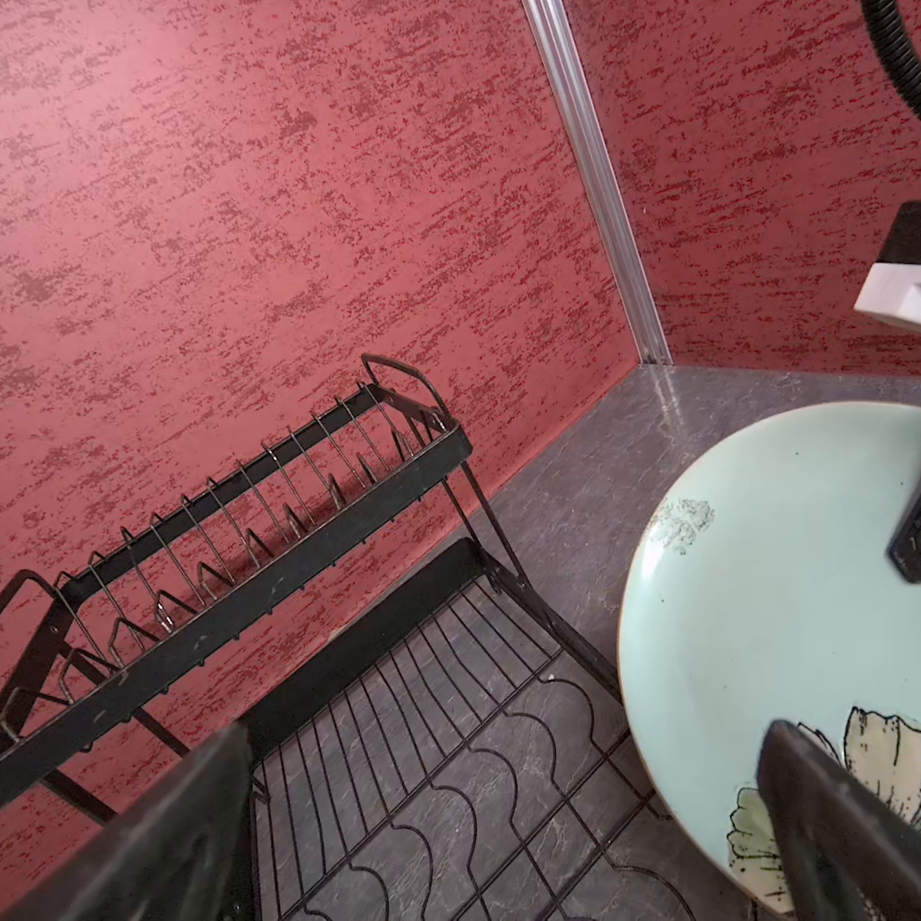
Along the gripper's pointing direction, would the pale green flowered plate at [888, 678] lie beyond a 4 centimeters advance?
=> Yes
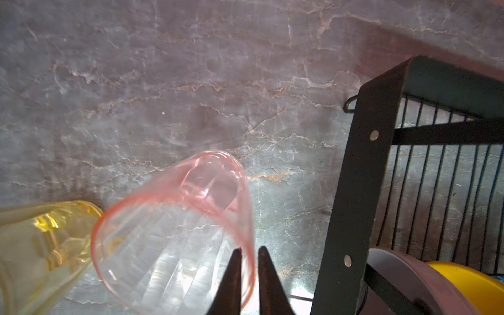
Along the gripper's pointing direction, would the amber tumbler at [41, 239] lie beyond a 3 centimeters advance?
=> No
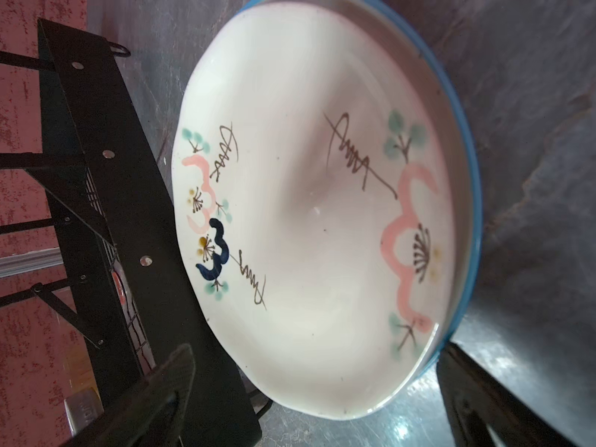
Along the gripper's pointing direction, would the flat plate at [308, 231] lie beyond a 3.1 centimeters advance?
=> Yes
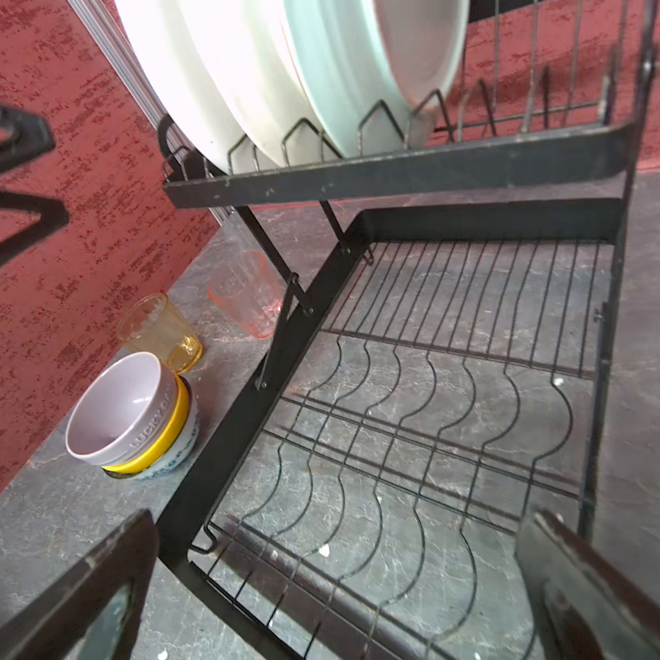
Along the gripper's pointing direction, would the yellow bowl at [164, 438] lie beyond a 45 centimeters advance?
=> No
